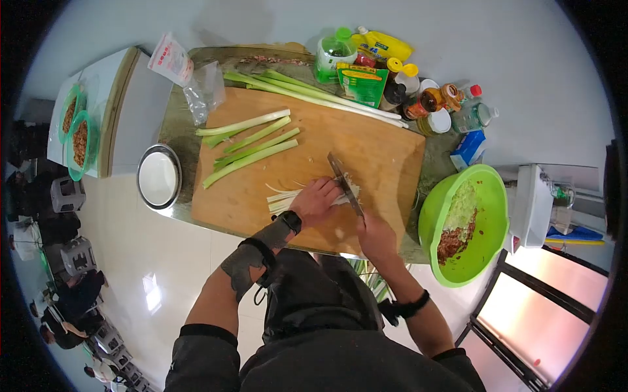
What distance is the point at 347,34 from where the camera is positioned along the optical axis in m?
0.33

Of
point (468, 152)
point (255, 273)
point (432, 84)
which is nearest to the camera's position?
point (255, 273)

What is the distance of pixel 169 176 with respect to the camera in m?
0.50

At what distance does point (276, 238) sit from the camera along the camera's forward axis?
409 mm

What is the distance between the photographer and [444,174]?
1.962 ft

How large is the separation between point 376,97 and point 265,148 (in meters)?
0.33

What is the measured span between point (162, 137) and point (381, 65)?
716mm

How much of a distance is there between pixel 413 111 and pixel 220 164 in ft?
1.82

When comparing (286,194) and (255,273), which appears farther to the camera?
(286,194)

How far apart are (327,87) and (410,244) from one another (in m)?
0.56

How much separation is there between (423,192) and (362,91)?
366mm

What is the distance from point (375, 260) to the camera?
39.9 centimetres

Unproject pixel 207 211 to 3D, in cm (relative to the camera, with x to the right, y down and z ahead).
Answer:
(-31.2, 6.3, 53.5)

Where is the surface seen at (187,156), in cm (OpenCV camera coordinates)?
(-38.0, -10.2, 51.7)

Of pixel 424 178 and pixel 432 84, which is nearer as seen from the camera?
pixel 432 84

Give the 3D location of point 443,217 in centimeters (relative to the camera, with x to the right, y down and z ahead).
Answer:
(31.3, 6.4, 40.9)

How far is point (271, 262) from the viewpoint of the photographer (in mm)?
380

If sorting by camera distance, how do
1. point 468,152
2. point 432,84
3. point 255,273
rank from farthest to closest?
point 468,152
point 432,84
point 255,273

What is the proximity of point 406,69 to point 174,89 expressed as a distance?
0.72 m

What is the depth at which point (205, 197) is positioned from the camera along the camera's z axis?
525mm

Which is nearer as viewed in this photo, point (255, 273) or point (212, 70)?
point (255, 273)

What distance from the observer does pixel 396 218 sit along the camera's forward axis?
0.57m

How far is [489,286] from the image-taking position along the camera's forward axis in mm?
1463
